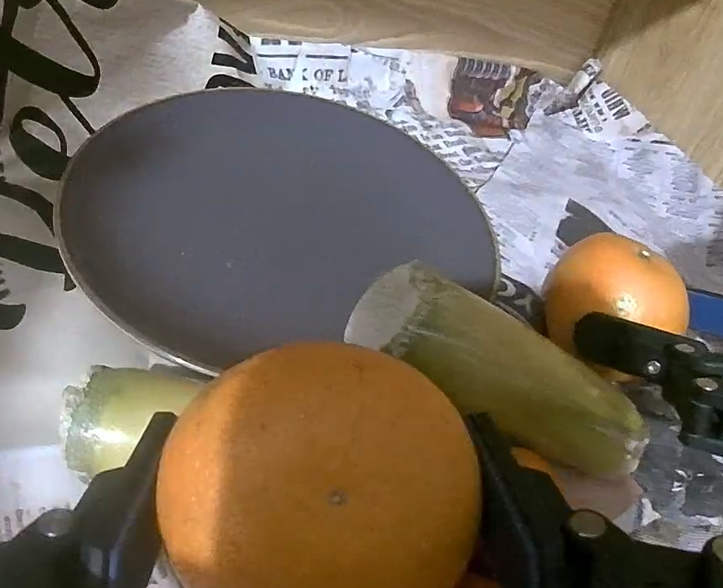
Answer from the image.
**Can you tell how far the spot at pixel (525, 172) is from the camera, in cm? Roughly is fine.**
35 cm

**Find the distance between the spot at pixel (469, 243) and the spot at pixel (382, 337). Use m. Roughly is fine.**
0.12 m

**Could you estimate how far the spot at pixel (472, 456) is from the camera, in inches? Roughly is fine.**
4 in

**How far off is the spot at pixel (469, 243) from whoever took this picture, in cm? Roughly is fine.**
24 cm

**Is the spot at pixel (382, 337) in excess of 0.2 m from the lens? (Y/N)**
N

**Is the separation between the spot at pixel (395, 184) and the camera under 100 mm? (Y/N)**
N

